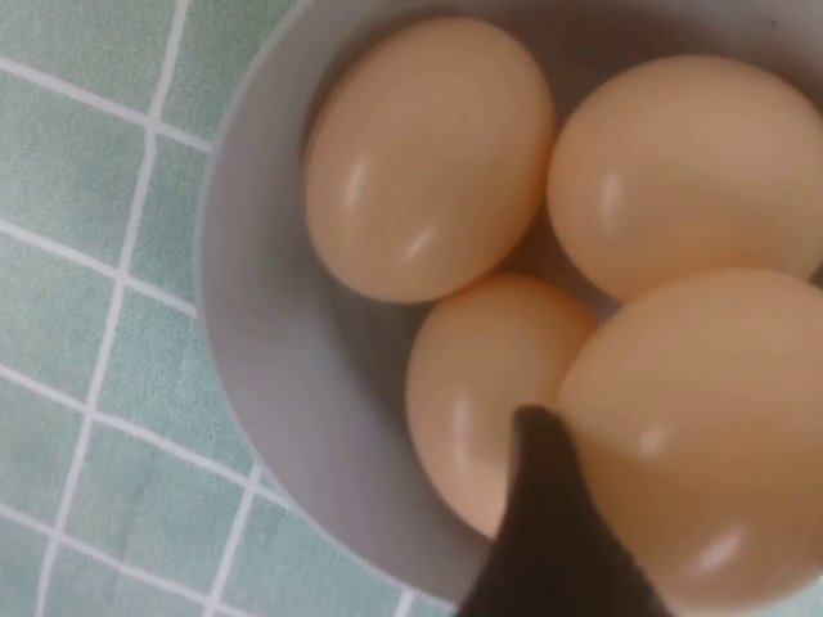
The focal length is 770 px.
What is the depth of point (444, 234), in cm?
13.8
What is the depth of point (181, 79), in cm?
18.1
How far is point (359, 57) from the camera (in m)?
0.143
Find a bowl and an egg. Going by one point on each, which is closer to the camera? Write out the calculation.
Bowl: at (310, 356), depth ≈ 16.9 cm
Egg: at (432, 138), depth ≈ 13.4 cm
Compare the depths: 13.4 < 16.9
Closer: egg
